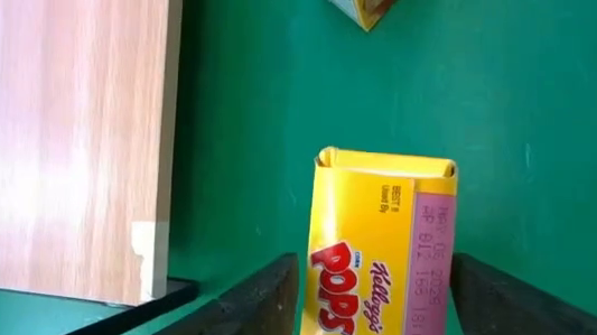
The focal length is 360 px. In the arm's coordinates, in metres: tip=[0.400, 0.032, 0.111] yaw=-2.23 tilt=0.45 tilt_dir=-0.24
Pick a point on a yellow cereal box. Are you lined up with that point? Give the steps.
Yellow cereal box: pixel (375, 279)
Going straight down, the gripper lands at: (376, 268)
Gap right in the picture: about 0.002 m
Gap up in the picture: about -0.001 m
Picture right, in the arm's axes = (cos(yaw), sin(yaw)) = (cos(-2.23), sin(-2.23)) = (-0.612, -0.790)
Picture up, in the arm's axes = (-sin(yaw), cos(yaw)) = (0.790, -0.612)
Move = gap right * picture right + gap up * picture up = 0.002 * (-0.612, -0.790) + (-0.001) * (0.790, -0.612) = (-0.002, -0.001) m
Goal = tip + move = (0.400, 0.032) + (-0.002, -0.001) = (0.398, 0.031) m
Length of the move = sqrt((-0.002)^2 + (-0.001)^2) = 0.002 m
Lined up (within 0.02 m)? 0.002 < 0.02, so yes
